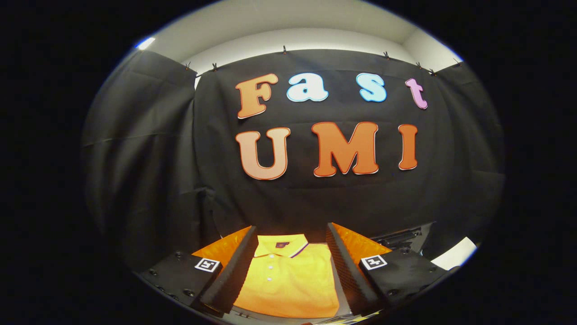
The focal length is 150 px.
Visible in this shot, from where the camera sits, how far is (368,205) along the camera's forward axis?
0.739 meters

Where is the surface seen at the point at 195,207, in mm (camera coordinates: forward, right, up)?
(671, -567, -283)

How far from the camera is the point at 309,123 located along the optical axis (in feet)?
2.396

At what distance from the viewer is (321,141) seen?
726 millimetres

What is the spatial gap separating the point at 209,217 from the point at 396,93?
1514 millimetres

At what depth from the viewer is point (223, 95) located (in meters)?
0.781

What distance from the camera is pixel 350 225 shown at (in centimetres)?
76.2

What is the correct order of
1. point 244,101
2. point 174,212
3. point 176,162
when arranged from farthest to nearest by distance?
point 244,101 > point 176,162 > point 174,212

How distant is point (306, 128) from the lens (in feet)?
2.404

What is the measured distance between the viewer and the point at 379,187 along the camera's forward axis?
72.3 centimetres

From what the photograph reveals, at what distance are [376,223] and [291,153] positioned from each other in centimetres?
73.8

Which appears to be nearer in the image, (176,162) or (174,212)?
(174,212)

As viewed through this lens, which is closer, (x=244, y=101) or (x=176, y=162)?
(x=176, y=162)

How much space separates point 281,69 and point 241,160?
0.711 m

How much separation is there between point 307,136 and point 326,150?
0.124 meters

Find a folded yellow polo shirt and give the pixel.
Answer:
(289, 280)

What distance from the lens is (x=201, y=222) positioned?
68.4 centimetres

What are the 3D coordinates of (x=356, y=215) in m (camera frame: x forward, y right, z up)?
(0.752, 0.379, -0.342)
